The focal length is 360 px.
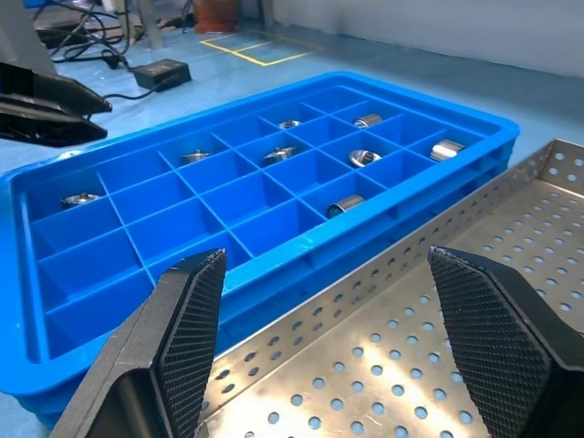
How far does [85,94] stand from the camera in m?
0.285

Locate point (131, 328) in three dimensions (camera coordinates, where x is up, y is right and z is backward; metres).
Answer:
(-0.020, -0.028, -0.066)

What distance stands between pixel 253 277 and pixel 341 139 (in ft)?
0.672

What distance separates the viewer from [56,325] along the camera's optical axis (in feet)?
0.652

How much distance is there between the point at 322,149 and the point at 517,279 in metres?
0.273

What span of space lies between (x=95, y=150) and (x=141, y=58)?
1.819 ft

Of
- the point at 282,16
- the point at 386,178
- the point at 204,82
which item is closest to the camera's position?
the point at 386,178

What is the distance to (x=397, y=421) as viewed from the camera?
0.183 meters

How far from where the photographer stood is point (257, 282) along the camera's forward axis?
194 millimetres

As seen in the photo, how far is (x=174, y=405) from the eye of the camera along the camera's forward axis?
6.4 centimetres

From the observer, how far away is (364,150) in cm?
35.8

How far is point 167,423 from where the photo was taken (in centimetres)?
6.3

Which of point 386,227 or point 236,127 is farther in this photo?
point 236,127

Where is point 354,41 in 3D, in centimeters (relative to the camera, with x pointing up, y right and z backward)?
(38.6, 14.9, -78.2)

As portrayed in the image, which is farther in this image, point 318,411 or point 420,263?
point 420,263

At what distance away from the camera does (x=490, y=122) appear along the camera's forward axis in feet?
1.028

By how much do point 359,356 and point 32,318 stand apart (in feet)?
0.588

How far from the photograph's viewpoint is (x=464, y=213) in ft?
0.884

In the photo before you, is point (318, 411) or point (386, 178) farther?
point (386, 178)

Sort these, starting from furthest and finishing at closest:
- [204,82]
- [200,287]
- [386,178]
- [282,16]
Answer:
[282,16], [204,82], [386,178], [200,287]

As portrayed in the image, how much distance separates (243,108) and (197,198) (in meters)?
0.149

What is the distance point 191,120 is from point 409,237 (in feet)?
0.794

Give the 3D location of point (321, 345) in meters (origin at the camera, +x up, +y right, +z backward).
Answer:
(-0.078, 0.022, -0.219)
